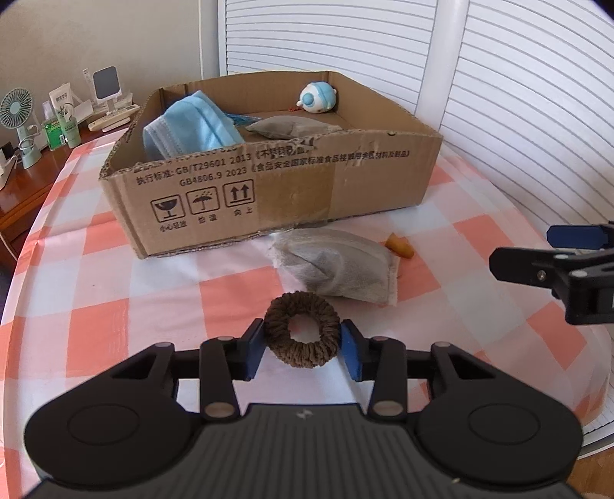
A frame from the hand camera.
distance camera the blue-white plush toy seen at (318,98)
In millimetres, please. 337 millimeters
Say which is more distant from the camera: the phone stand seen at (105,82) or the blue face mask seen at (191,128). The phone stand
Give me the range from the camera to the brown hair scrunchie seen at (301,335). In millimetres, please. 153 millimeters
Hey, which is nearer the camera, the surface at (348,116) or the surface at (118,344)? The surface at (118,344)
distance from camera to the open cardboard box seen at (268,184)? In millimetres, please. 183 millimeters
